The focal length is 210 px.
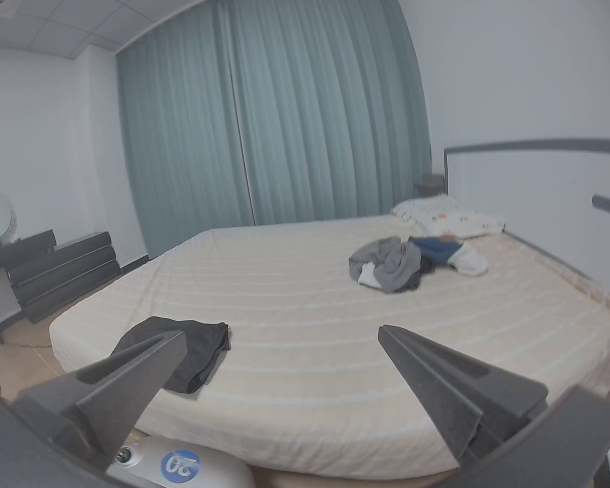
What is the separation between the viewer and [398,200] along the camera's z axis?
72.96 inches

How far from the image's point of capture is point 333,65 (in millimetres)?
1462

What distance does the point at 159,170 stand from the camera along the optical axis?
77.64 inches

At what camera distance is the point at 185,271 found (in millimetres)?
946

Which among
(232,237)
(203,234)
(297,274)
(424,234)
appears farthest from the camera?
(203,234)

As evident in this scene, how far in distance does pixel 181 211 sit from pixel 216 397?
7.366ft

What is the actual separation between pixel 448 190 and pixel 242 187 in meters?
1.76

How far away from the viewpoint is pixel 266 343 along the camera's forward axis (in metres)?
0.50

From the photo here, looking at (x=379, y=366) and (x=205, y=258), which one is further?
(x=205, y=258)

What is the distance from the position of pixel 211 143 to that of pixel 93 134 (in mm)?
1477

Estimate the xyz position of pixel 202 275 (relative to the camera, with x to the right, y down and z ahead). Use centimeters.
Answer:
(-46.1, 15.1, 89.3)

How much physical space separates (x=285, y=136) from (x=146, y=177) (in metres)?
1.74

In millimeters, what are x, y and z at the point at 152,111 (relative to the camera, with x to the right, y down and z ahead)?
(-1690, -1479, 1731)

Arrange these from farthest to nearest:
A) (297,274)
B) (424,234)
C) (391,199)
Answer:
(391,199) → (424,234) → (297,274)

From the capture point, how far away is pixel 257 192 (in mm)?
1945

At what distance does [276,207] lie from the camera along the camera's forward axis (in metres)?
1.97

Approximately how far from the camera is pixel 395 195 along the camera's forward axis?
1.84 m

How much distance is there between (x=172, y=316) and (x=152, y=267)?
572mm

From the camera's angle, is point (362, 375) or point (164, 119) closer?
point (362, 375)

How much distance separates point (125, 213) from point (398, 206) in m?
2.91

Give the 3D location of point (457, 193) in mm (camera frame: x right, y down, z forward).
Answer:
(1051, -318, 1273)

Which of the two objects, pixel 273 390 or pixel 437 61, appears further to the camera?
pixel 437 61

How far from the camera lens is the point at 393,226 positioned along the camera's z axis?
127.4cm
